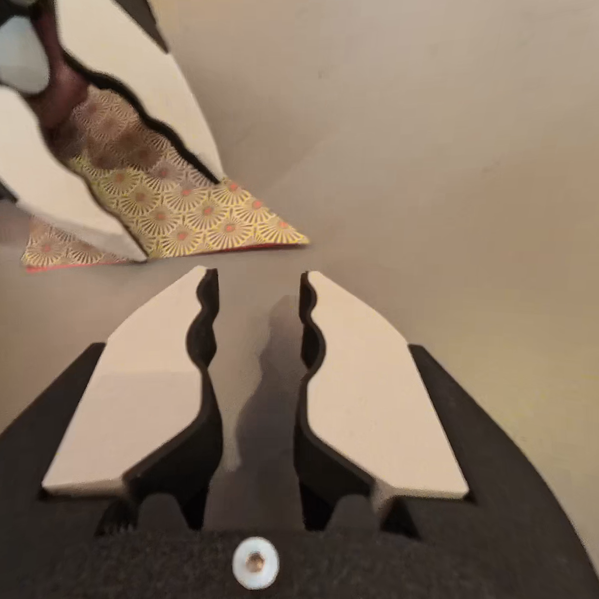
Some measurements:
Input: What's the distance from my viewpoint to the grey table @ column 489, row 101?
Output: About 0.187m.
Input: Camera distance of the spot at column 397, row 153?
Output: About 0.183m.
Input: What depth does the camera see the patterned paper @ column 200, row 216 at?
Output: About 0.183m.
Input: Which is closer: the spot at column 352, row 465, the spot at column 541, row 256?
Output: The spot at column 352, row 465.
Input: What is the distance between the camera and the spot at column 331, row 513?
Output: About 0.138m.
